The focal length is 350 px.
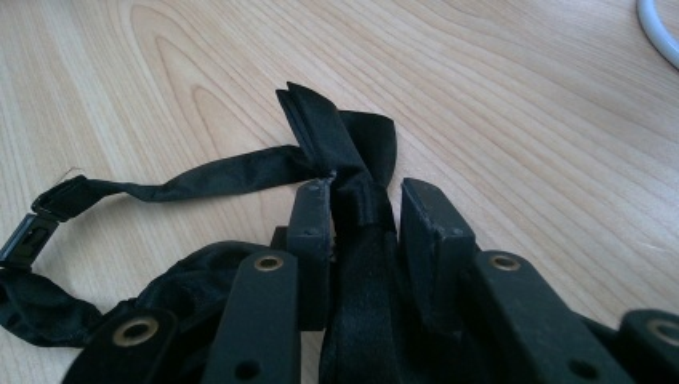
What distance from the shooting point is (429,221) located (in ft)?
0.24

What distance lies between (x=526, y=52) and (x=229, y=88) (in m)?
0.13

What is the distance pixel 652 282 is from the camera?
0.10 m

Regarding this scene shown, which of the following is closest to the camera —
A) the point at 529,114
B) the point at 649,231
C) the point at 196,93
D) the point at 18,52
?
the point at 649,231

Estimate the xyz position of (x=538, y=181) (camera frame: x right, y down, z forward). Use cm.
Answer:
(6.8, -0.3, 11.8)

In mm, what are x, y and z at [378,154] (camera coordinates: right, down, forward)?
(13, -12, 110)

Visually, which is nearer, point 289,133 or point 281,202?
point 281,202

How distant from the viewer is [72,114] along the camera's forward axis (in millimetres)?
156

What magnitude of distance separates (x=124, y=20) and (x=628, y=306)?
0.843ft

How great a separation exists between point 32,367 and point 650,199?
0.20 meters

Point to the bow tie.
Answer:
(337, 133)

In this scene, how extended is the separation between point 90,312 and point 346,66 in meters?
0.13

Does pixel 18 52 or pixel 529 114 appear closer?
pixel 529 114

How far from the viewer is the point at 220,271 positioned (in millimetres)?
92

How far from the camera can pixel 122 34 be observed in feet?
0.61

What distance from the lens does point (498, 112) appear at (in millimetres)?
135

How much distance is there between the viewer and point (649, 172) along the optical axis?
0.12m

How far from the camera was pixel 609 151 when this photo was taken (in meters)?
0.12
